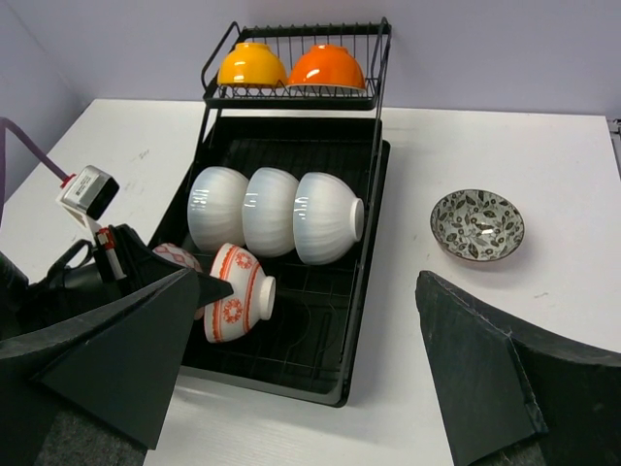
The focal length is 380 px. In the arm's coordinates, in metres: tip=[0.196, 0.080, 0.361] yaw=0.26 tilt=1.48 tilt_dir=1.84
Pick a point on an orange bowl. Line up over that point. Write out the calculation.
Orange bowl: at (326, 65)
Going straight down, the gripper lands at: (367, 421)
Gap right in the image ≈ -0.014 m
Gap up in the image ≈ 0.415 m
Image right, in the arm's axes = (cos(yaw), sin(yaw)) = (cos(0.26), sin(0.26)) = (0.966, 0.257)
Image up, in the arm's axes = (-sin(yaw), cos(yaw)) = (-0.257, 0.966)
Move = gap right × image right + gap up × image up = -0.014 × (0.966, 0.257) + 0.415 × (-0.257, 0.966) = (-0.120, 0.397) m
Goal = tip + move = (0.196, 0.080) + (-0.120, 0.397) = (0.076, 0.477) m
Distance to move = √((-0.120)² + 0.397²) = 0.415 m
Lined up already (within 0.02 m)? 0.415 ≥ 0.02, so no
